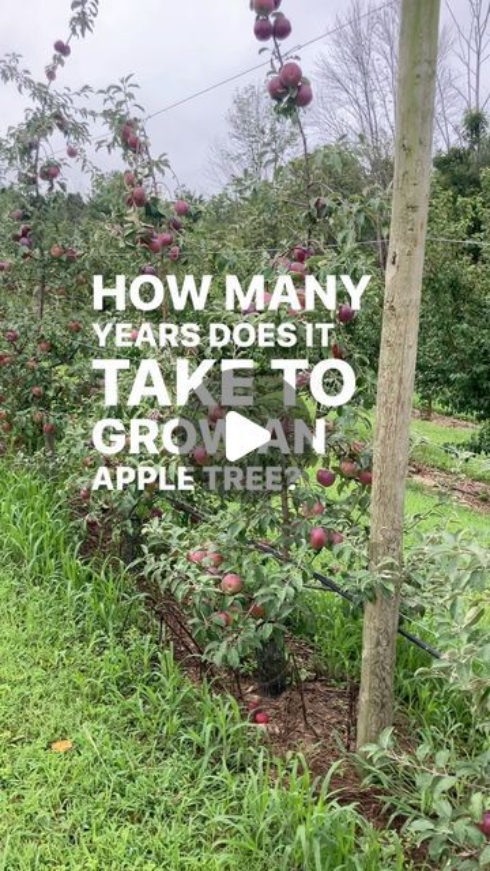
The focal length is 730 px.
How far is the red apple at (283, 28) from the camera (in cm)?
189.2
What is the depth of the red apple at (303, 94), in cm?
194.1
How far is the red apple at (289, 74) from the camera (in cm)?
190.4
